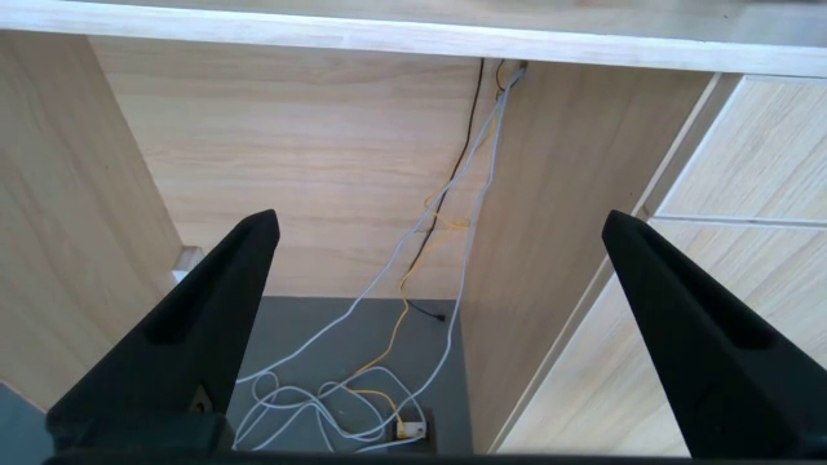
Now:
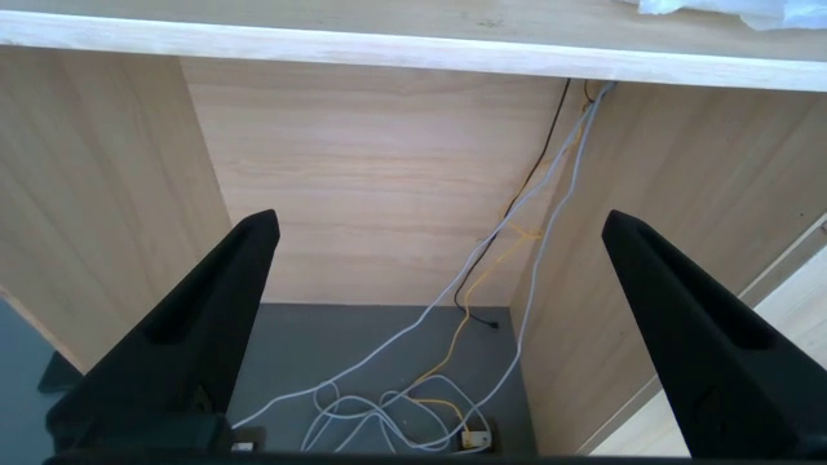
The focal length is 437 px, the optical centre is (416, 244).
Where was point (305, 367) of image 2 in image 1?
[248, 357]
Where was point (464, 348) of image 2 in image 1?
[408, 340]
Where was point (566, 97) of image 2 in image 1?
[481, 86]
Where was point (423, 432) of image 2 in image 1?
[358, 422]
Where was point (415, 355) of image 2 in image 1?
[358, 347]
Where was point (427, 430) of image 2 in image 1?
[362, 421]
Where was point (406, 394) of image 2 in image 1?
[345, 385]
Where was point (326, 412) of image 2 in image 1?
[262, 402]
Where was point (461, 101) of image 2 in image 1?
[378, 91]
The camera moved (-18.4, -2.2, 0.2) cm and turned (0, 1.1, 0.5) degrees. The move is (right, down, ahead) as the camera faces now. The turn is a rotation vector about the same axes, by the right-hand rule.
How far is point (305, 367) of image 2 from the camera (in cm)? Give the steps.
Match in image 1: (248, 357)
Lens distortion: small
Without the rotation = (248, 357) rotated by (0, -1.1, -0.5) degrees = (239, 359)
Parallax in x = 239 - 305 = -66 px
Pixels from centre = 239 - 416 = -177 px
Depth = (focal length * move right - pixels from centre * move ahead) / parallax = (437 * (-18.4) - (-177) * 0.2) / (-66) = (-8040.8 - (-35.4)) / (-66) = -8005.4 / (-66) = 121.3 cm
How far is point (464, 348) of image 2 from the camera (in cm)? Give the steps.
Match in image 1: (408, 340)
Lens distortion: small
Without the rotation = (408, 340) rotated by (0, -1.1, -0.5) degrees = (400, 340)
Parallax in x = 400 - 464 = -64 px
Pixels from centre = 400 - 416 = -16 px
Depth = (focal length * move right - pixels from centre * move ahead) / parallax = (437 * (-18.4) - (-16) * 0.2) / (-64) = (-8040.8 - (-3.2)) / (-64) = -8037.6 / (-64) = 125.6 cm
